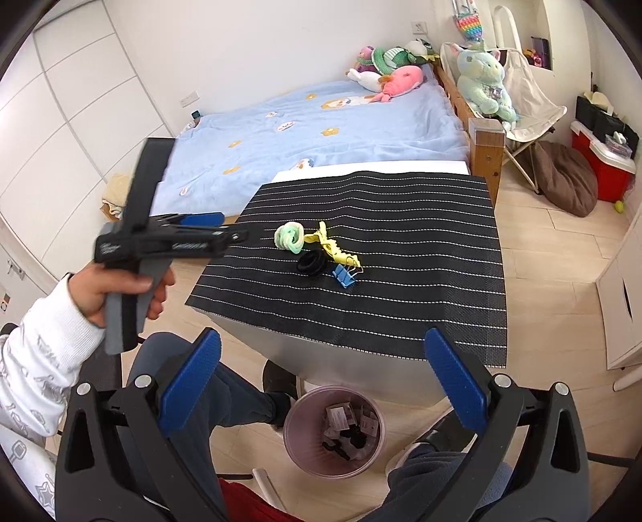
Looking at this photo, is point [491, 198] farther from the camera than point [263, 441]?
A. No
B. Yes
A
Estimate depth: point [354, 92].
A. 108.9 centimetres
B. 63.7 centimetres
A
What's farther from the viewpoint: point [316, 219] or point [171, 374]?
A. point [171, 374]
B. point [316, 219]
B
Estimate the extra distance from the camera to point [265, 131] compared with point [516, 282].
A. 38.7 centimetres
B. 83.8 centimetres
A
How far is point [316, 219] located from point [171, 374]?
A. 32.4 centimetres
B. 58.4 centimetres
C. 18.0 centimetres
A
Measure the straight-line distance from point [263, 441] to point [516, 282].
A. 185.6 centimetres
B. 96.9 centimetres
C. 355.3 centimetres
B
